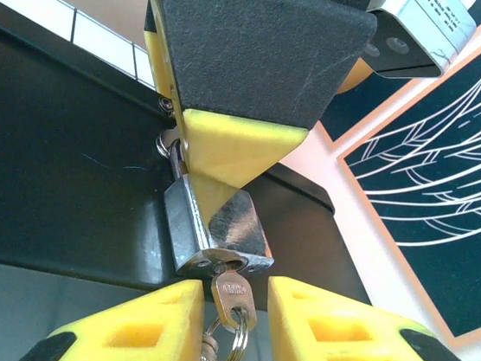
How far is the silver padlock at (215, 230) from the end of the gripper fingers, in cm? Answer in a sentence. The distance from the fingertips to the silver padlock at (215, 230) is 1.9 cm.
